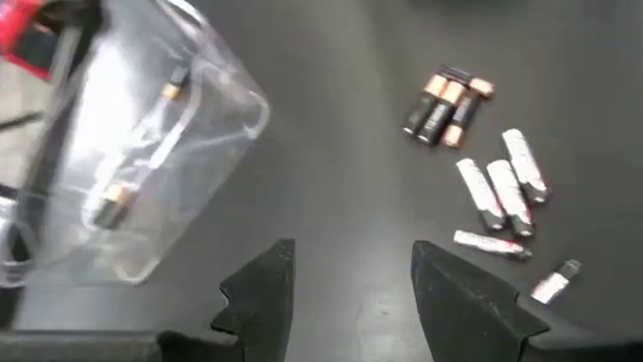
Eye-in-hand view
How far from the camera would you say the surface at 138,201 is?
0.406 m.
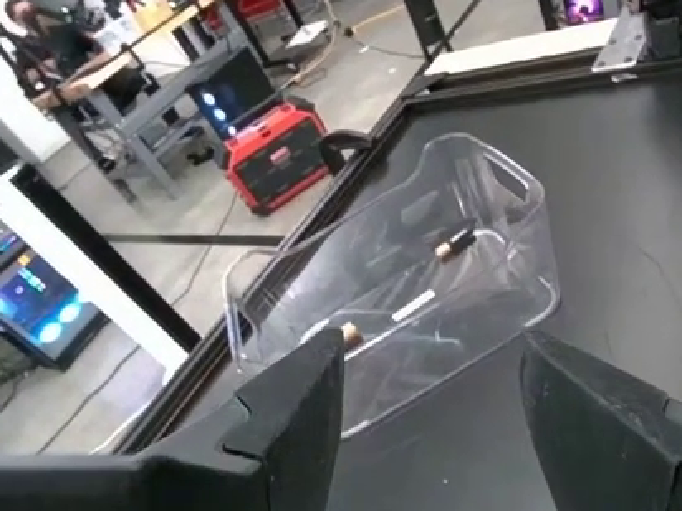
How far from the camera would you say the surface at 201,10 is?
3.206 m.
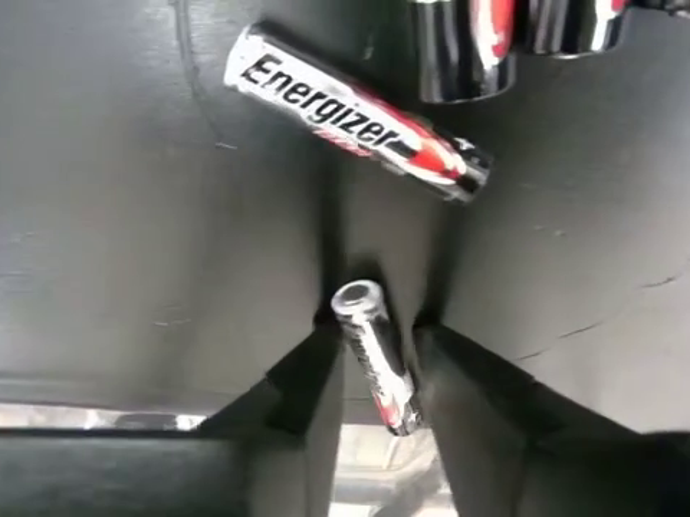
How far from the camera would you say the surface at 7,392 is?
0.116 m.
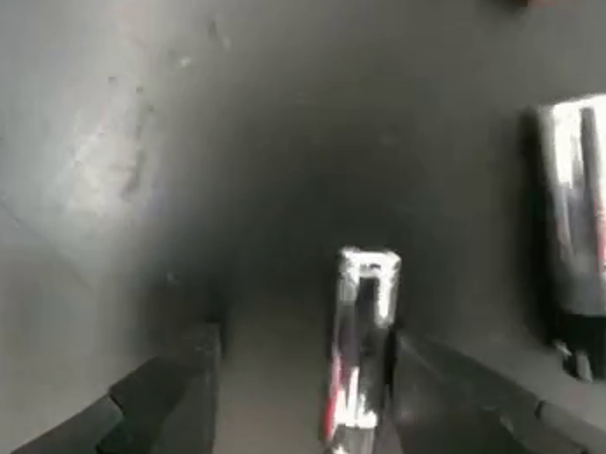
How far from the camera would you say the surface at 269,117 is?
0.100 m.
